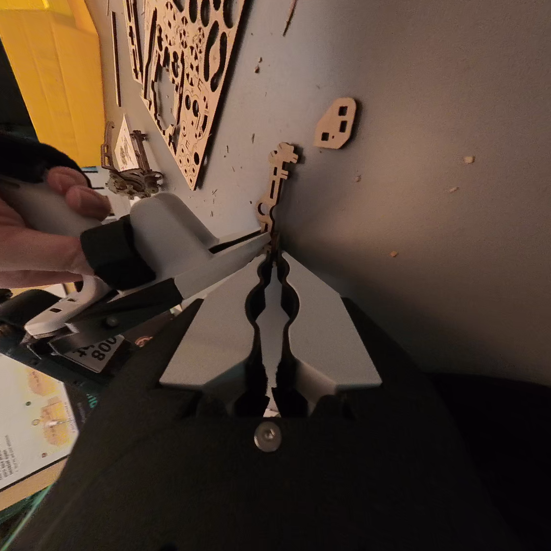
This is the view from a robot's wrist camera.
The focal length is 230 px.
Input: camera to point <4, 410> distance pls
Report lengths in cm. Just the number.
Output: 37.5
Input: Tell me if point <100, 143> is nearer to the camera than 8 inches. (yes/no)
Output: no
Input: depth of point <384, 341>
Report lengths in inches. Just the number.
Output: 3.0
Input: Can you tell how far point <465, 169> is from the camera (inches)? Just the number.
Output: 3.0
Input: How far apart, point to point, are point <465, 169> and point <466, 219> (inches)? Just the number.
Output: 0.6
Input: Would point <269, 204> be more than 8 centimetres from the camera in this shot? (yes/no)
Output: yes
